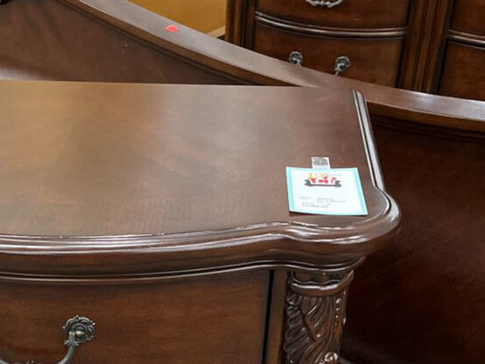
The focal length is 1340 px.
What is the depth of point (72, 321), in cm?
154.5
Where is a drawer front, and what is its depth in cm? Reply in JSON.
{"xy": [35, 330], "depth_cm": 156.1}
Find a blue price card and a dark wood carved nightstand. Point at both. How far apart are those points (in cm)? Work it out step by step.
Blue price card: at (325, 192), depth: about 153.3 cm
Dark wood carved nightstand: at (68, 356), depth: about 156.2 cm
Gap across the image: about 34.9 cm
Depth gap = 156.2 - 153.3 = 2.9 cm
Straight-line distance = sqrt(gap across the image^2 + depth gap^2) = sqrt(34.9^2 + 2.9^2) = 35.0 cm
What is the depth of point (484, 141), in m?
1.920
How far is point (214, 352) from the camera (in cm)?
158.0
